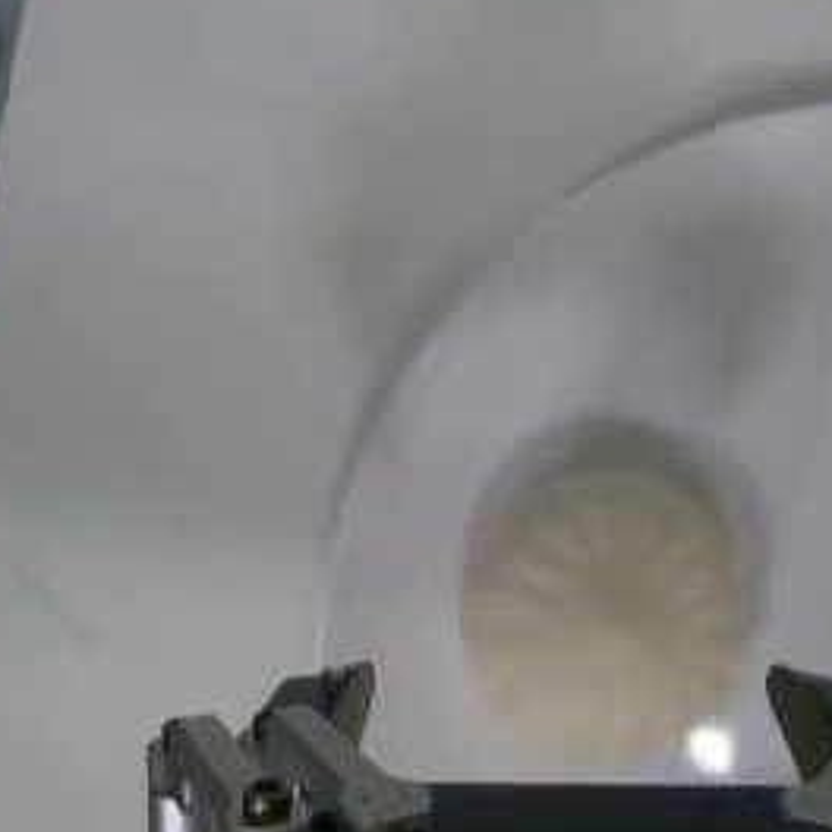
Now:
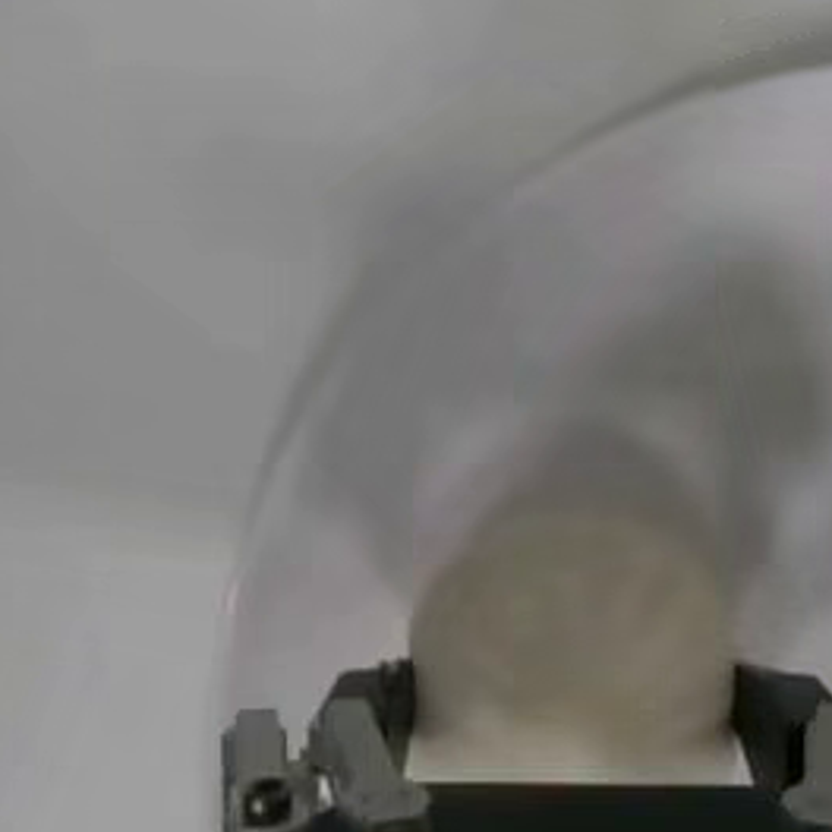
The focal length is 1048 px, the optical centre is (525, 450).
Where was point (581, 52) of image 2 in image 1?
[598, 101]
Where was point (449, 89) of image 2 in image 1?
[492, 133]
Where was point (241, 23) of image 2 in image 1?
[322, 84]
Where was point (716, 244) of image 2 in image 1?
[712, 250]
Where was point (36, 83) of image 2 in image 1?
[155, 136]
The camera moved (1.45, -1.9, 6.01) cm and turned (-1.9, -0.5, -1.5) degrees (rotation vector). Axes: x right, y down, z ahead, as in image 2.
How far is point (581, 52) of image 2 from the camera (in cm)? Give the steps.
Same point in image 1: (598, 101)
Lens distortion: small
Without the rotation = (598, 101) rotated by (1.9, 0.5, 1.5) degrees = (618, 64)
Parallax in x = 618 - 581 = 37 px
Pixels from centre = 618 - 525 = 93 px
Depth = (focal length * move right - pixels from centre * move ahead) / parallax = (1048 * 1.45 - 93 * 6.01) / 37 = (1519.6 - 558.93) / 37 = 960.67 / 37 = 26.0 cm
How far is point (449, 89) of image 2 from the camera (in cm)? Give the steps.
Same point in image 1: (492, 133)
Lens distortion: small
Without the rotation = (492, 133) rotated by (1.9, 0.5, 1.5) degrees = (510, 94)
Parallax in x = 510 - 449 = 61 px
Pixels from centre = 510 - 525 = -15 px
Depth = (focal length * move right - pixels from centre * move ahead) / parallax = (1048 * 1.45 - (-15) * 6.01) / 61 = (1519.6 - (-90.15)) / 61 = 1609.75 / 61 = 26.4 cm
